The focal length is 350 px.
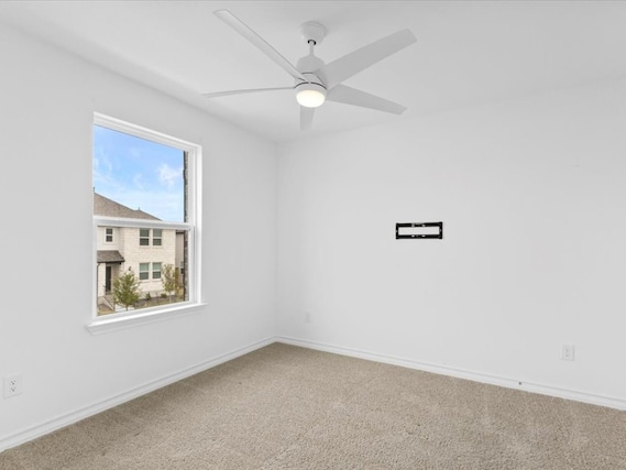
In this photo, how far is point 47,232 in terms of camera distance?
232cm

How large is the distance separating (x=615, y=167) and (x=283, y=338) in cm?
359

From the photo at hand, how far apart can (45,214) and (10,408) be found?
3.81 ft

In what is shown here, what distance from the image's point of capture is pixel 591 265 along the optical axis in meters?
2.63

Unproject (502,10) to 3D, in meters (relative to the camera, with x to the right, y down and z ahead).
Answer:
(1.02, -1.21, 1.87)

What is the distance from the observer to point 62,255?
2386 millimetres

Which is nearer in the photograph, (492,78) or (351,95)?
(351,95)

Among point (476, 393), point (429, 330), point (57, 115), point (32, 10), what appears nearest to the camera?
point (32, 10)

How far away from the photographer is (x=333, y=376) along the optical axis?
3190 mm

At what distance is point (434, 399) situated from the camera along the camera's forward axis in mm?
2719

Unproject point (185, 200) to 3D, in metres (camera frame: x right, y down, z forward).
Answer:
(-1.20, -0.32, 3.41)

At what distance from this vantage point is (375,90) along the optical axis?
9.41 feet

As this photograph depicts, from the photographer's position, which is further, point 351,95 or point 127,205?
point 127,205

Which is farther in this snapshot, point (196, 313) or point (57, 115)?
point (196, 313)

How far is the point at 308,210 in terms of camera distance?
4149 millimetres

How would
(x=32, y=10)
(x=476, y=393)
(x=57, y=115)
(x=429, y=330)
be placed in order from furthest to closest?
(x=429, y=330) → (x=476, y=393) → (x=57, y=115) → (x=32, y=10)

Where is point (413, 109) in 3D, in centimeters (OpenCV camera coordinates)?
(93, -116, 325)

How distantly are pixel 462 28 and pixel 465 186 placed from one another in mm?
1467

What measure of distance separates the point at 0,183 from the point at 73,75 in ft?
2.84

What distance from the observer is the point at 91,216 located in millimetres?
2559

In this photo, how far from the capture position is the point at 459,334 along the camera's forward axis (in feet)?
10.4

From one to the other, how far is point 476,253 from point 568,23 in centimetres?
178

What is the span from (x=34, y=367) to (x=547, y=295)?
12.0ft
